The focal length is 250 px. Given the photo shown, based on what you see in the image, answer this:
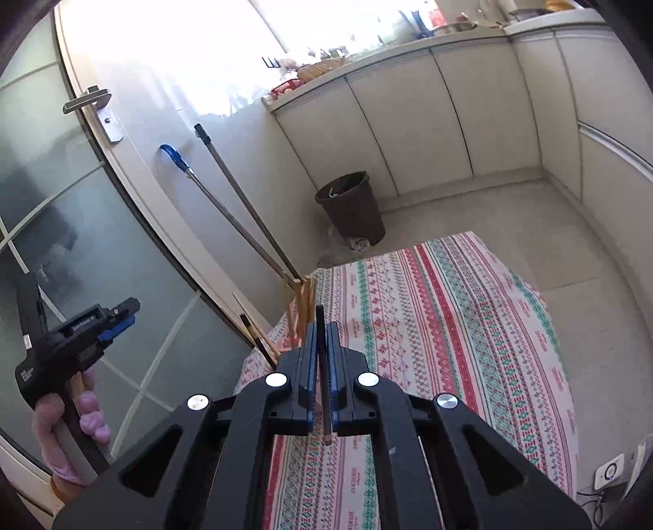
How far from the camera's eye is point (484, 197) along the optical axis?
1.008 meters

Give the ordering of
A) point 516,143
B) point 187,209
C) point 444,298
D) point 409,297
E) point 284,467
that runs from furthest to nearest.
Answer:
point 516,143 > point 187,209 > point 409,297 > point 444,298 > point 284,467

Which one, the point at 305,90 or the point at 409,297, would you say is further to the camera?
the point at 305,90

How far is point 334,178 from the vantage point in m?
1.242

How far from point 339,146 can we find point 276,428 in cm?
123.2

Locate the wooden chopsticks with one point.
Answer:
[304,302]

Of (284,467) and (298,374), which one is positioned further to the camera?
(284,467)

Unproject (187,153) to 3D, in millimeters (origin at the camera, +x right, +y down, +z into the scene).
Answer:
(-416, -356, 635)

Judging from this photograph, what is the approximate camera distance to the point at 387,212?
4.272 ft

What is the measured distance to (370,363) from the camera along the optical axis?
0.409 meters

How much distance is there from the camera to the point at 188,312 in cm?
48.1

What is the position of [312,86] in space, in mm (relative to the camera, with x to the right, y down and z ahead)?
(-43, -834, 925)

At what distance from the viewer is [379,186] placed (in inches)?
47.39

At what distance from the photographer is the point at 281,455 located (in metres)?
0.332

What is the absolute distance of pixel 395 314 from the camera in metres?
0.452

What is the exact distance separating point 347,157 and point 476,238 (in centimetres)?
83.4

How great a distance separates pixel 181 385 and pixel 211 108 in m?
0.903

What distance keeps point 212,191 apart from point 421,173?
93.5 cm
